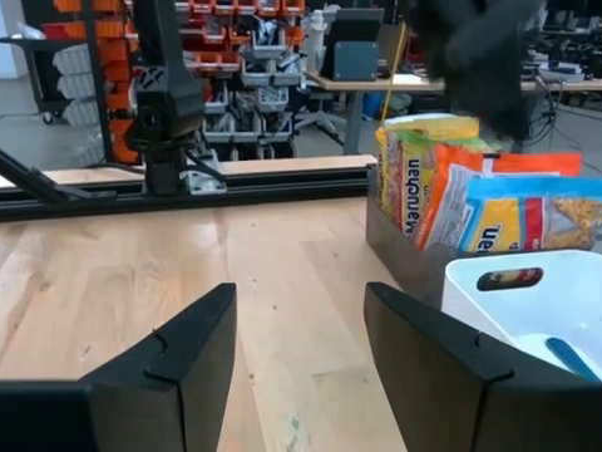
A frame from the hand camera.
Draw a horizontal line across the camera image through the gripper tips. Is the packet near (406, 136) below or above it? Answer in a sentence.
The packet near (406, 136) appears above the gripper tips in the camera image.
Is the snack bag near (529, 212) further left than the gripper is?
No.
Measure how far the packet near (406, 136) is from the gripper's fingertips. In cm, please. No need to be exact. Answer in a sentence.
The straight-line distance between the gripper tips and the packet near (406, 136) is 38 cm.
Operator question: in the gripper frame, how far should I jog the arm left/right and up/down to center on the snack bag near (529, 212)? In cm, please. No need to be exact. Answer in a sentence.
The alignment correction needed for the snack bag near (529, 212) in gripper coordinates is 19 cm to the right and 4 cm down.
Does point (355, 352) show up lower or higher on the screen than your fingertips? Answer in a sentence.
Point (355, 352) is lower in the picture.
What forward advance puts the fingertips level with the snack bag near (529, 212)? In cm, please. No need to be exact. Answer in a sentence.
The gripper's remaining advance to be level with the snack bag near (529, 212) is 19 cm.
